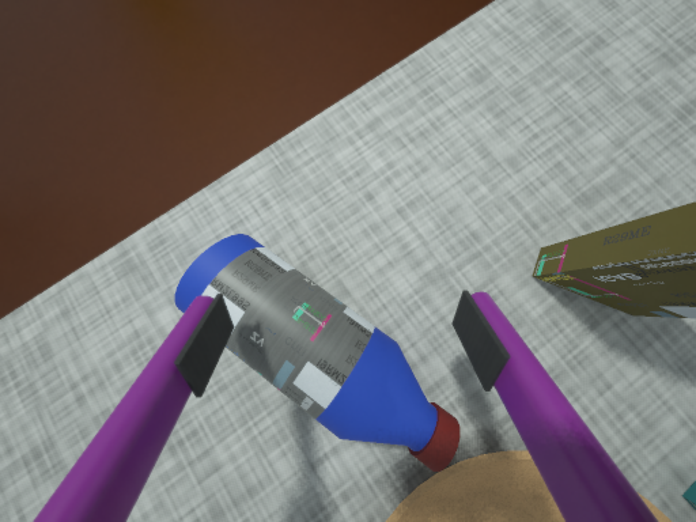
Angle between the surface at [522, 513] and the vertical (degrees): 90
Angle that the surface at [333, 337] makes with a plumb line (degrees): 61
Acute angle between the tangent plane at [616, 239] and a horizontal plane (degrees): 90
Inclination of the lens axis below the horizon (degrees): 80
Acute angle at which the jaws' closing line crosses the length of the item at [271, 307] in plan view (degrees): 36
